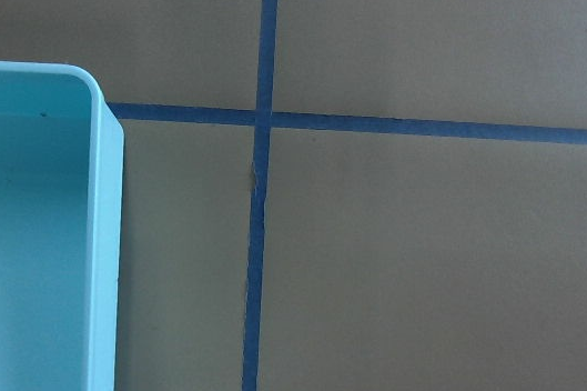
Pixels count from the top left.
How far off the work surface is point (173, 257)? About 0 mm.
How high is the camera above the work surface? About 336 mm.
